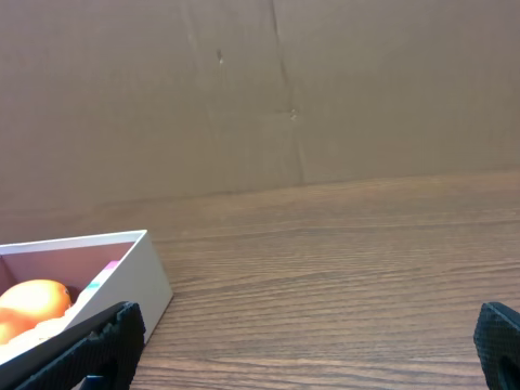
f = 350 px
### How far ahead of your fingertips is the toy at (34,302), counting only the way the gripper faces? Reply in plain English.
Along where the gripper points, the separation between its tips and the toy at (34,302) is 20.2 centimetres.

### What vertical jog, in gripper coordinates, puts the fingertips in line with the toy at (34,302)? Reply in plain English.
The gripper's vertical error to the toy at (34,302), expressed in its own frame, is 17.7 centimetres down.

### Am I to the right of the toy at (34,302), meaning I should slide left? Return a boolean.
true

